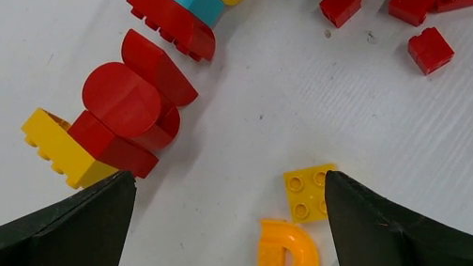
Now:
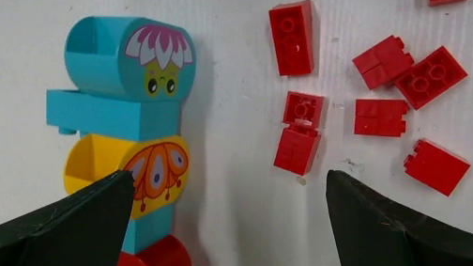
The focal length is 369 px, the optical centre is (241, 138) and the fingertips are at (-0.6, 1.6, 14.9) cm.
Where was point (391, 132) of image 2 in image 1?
[412, 20]
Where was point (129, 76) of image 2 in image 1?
out of view
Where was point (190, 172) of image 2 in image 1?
out of view
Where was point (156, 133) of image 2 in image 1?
out of view
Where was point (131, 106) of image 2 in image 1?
out of view
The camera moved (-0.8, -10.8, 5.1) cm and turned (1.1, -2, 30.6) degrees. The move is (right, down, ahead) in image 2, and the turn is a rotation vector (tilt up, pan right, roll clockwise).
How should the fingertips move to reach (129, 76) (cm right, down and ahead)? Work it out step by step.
Same point in image 1: out of view, so can't triangulate
Depth by eye ≈ 16.0 cm
Right of the camera = (x − centre x) × depth / focal length = (129 − 241) × 16.0 / 369 = -4.9 cm
Down from the camera = (y − centre y) × depth / focal length = (76 − 138) × 16.0 / 369 = -2.7 cm
From the fingertips = (right, down, depth) − fingertips = (-4.9, -2.7, 16.0) − (-0.6, 1.6, 14.9) = (-4.3, -4.3, 1.1) cm
Would the fingertips close on that exact spot? no
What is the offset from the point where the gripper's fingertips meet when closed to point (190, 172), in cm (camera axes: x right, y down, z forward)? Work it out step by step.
Same point in image 1: out of view, so can't triangulate
Depth by eye ≈ 21.8 cm
Right of the camera = (x − centre x) × depth / focal length = (190 − 241) × 21.8 / 369 = -3.0 cm
Down from the camera = (y − centre y) × depth / focal length = (172 − 138) × 21.8 / 369 = 2.0 cm
From the fingertips = (right, down, depth) − fingertips = (-3.0, 2.0, 21.8) − (-0.6, 1.6, 14.9) = (-2.4, 0.4, 6.9) cm
Would the fingertips close on that exact spot? no
